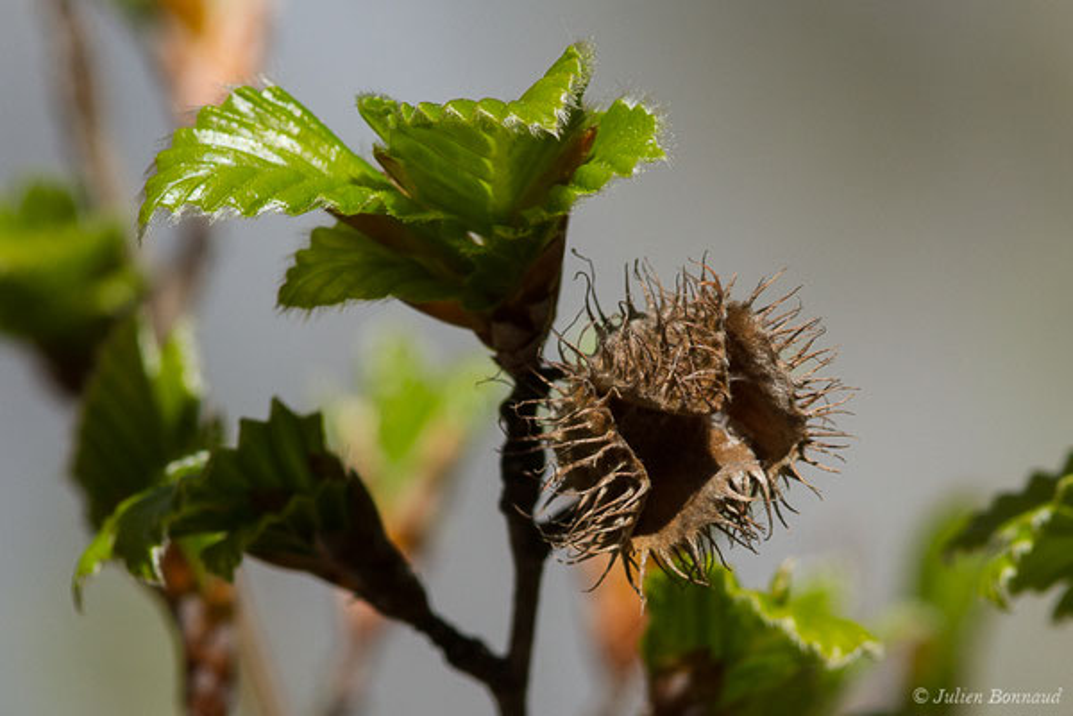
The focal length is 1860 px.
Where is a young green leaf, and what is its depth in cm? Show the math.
Position in the image: (254, 512)
Endpoints: (104, 523), (376, 512)
Size in the image = sqrt((376 - 104)**2 + (523 - 512)**2) = 272 px
Actual size ~ 2.1 cm
Distance = focal length * actual size / size in the image = 1860 * 2.1 / 272 = 14.4 cm
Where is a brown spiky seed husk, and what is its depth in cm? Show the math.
Position in the image: (685, 423)
Endpoints: (567, 559), (793, 294)
Size in the image = sqrt((793 - 567)**2 + (559 - 294)**2) = 348 px
Actual size ~ 2.4 cm
Distance = focal length * actual size / size in the image = 1860 * 2.4 / 348 = 12.8 cm
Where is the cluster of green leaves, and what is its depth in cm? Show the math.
Position in the image: (419, 188)
Endpoints: (143, 203), (662, 156)
Size in the image = sqrt((662 - 143)**2 + (203 - 156)**2) = 521 px
Actual size ~ 3.6 cm
Distance = focal length * actual size / size in the image = 1860 * 3.6 / 521 = 12.9 cm
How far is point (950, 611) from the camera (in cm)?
20.2
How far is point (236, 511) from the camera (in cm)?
14.1
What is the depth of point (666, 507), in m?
0.128
